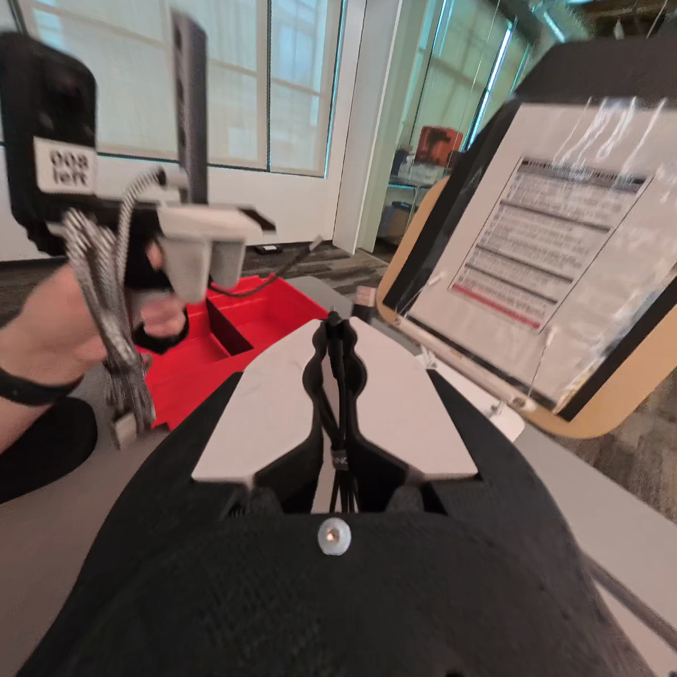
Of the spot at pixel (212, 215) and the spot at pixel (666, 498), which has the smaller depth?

spot at pixel (212, 215)

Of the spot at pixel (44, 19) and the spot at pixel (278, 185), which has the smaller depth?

spot at pixel (44, 19)

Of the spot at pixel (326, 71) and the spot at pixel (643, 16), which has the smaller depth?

spot at pixel (326, 71)

